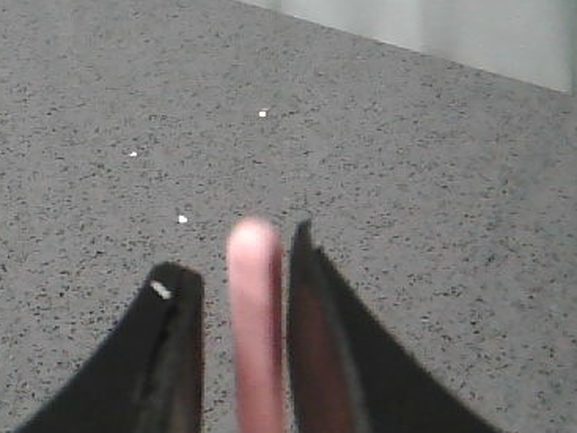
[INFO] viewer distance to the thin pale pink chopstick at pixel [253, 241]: 11.1 centimeters
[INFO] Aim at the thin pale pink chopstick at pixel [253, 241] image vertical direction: up
